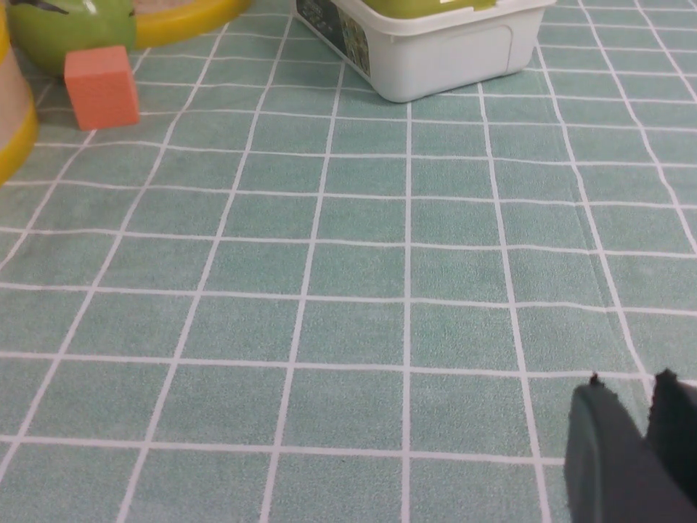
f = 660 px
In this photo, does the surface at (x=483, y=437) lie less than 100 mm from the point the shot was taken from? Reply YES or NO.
NO.
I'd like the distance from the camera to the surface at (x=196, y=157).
Its depth is about 397 mm.
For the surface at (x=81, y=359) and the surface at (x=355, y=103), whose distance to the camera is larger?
The surface at (x=355, y=103) is deeper.
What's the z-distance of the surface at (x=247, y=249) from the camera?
335 mm or so.
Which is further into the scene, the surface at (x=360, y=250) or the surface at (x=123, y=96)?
That's the surface at (x=123, y=96).
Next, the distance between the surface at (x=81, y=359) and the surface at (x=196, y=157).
Close to 154 mm.
